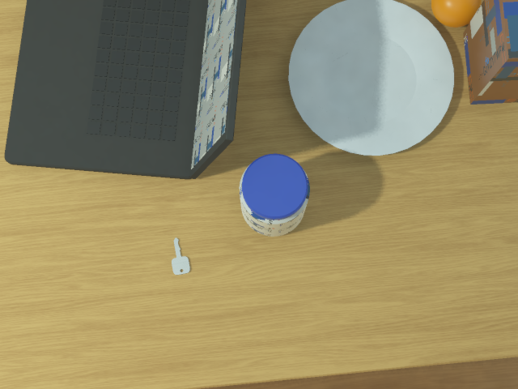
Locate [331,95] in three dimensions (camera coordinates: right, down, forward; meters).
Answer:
(0.093, -0.127, 1.099)

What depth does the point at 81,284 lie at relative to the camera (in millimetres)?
1057

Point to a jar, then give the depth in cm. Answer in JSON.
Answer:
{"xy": [273, 194], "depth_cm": 95.1}

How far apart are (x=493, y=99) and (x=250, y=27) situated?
32.3 centimetres

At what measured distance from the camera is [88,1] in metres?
1.114

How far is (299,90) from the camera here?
108.8 cm

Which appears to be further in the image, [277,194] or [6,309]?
[6,309]

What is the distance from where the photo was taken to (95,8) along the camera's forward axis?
1112 mm

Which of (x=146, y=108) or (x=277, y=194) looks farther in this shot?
(x=146, y=108)

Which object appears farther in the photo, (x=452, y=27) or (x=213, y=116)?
(x=452, y=27)

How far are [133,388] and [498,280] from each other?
0.465 meters

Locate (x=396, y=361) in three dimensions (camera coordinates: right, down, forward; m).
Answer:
(0.166, 0.202, 1.040)

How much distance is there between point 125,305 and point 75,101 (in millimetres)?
264

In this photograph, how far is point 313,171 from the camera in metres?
1.084

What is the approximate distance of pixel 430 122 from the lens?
1.079 m

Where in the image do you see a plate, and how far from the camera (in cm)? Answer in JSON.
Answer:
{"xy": [371, 76], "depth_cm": 110.4}

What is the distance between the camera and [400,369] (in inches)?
74.55

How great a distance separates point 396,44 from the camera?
1.112 meters

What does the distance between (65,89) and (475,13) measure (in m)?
0.526
